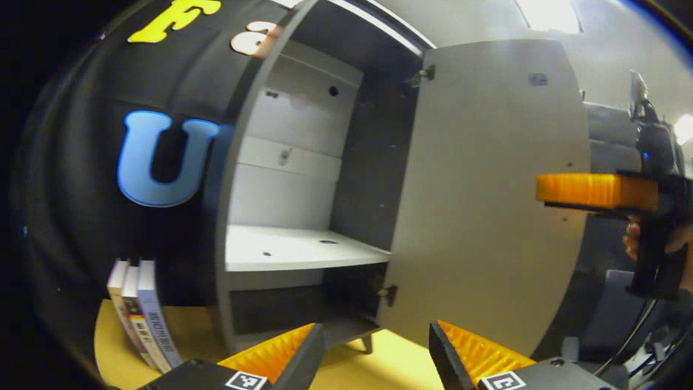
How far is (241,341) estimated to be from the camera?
0.34m

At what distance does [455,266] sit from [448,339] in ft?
1.08

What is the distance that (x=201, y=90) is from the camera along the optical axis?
598 mm

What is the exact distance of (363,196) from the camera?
0.63 meters

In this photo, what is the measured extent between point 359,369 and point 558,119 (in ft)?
2.50

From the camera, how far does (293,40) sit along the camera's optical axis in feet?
1.90

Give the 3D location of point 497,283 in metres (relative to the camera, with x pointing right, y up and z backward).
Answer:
(0.256, -0.168, -0.319)

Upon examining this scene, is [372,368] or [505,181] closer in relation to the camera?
[505,181]

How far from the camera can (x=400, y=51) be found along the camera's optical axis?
529mm

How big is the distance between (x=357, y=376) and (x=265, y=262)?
0.42 m

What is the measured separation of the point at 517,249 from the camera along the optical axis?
1.001 feet

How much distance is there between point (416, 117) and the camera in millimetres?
517

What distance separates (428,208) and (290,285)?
472 millimetres

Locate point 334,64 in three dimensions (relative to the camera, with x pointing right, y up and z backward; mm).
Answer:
(-52, 489, -677)

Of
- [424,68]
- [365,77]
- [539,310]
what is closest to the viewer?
[539,310]

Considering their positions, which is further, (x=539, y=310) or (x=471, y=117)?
(x=471, y=117)

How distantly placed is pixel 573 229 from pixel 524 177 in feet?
0.43

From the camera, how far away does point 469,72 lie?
0.41 metres

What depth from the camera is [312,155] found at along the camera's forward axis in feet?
2.23

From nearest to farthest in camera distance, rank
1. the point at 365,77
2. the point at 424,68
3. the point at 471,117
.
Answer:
the point at 471,117 → the point at 424,68 → the point at 365,77

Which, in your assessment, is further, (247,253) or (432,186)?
(432,186)

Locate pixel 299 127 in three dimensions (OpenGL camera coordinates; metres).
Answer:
(-0.139, 0.221, -0.655)

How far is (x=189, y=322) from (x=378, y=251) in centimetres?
62.0
